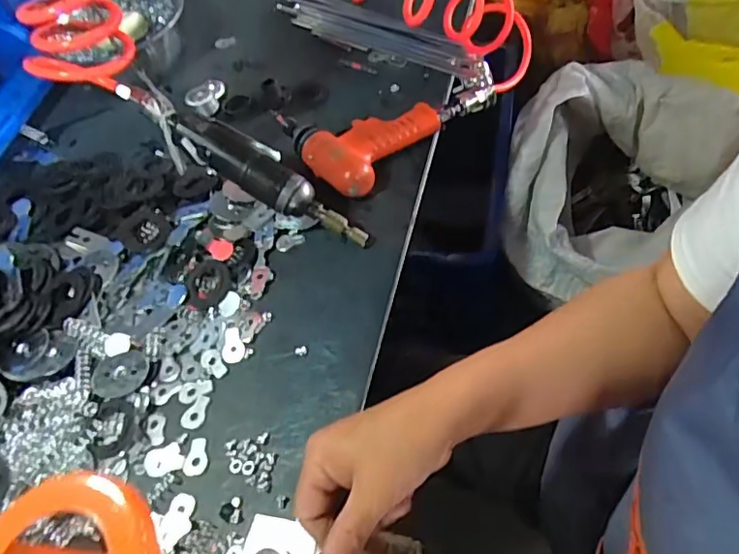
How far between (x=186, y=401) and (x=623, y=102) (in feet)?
2.140

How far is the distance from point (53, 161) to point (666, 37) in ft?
2.656

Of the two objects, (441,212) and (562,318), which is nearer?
(562,318)

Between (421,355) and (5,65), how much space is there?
70.7cm

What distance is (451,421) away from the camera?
0.328 metres

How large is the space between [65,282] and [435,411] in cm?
40.3

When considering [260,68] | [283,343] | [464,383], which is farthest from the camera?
[260,68]

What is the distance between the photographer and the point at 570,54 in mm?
1003

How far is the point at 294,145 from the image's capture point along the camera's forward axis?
60.7 cm

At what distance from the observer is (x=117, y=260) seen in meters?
0.572

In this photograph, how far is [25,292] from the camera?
21.72 inches

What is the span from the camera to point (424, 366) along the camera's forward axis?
1.939ft

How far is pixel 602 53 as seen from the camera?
1.005m

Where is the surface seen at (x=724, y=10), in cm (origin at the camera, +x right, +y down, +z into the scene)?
(51.1, -38.4, 74.7)

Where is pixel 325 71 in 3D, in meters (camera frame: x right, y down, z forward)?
(-0.054, -0.259, 0.696)

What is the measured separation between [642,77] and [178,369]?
676 mm

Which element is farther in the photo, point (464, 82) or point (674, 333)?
point (464, 82)

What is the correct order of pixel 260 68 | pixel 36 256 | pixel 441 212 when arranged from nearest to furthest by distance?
pixel 36 256, pixel 260 68, pixel 441 212

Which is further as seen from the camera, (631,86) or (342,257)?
(631,86)

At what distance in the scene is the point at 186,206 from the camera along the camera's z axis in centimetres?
59.2

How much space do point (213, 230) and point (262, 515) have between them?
285 mm

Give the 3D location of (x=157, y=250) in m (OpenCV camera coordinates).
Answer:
(-0.212, -0.027, 0.573)

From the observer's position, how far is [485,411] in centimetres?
33.9
